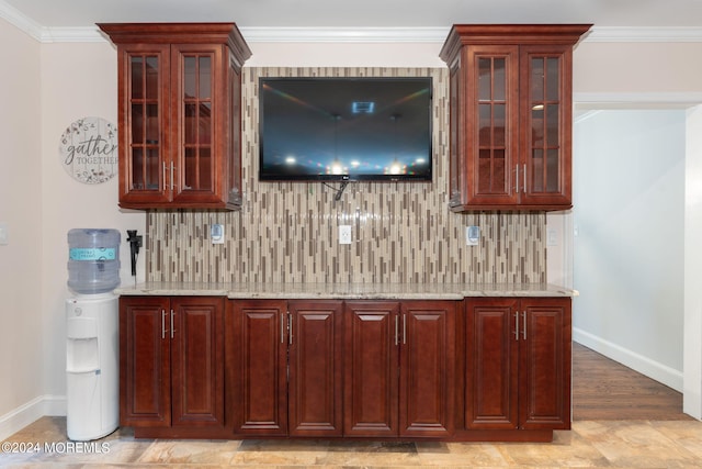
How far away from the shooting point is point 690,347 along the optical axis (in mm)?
3227

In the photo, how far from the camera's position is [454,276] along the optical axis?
3.12 meters

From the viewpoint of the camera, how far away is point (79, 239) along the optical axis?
307cm

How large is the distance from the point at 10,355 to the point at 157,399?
1.09m

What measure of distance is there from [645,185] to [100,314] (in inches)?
178

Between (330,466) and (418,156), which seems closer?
(330,466)

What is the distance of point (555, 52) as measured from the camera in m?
2.74

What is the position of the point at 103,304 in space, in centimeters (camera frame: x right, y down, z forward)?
(-151, 43, 273)

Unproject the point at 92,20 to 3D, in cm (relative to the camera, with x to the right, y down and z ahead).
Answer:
(-173, -143, 301)

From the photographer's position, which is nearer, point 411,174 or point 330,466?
point 330,466

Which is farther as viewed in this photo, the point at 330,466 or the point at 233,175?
the point at 233,175

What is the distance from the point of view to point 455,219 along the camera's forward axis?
3.13 meters

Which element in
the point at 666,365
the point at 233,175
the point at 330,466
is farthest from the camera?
the point at 666,365

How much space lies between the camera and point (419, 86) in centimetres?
300

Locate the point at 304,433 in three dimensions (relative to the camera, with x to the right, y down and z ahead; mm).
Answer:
(-272, 1160, 2619)

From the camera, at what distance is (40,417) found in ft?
10.1

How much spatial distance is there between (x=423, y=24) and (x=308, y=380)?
243 cm

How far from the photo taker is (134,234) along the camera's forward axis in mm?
3043

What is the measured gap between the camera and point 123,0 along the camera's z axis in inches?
107

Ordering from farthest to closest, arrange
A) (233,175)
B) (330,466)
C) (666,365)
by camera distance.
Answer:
(666,365), (233,175), (330,466)

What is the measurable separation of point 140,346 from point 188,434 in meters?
0.60

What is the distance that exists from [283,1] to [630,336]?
4133 mm

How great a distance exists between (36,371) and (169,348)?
4.00ft
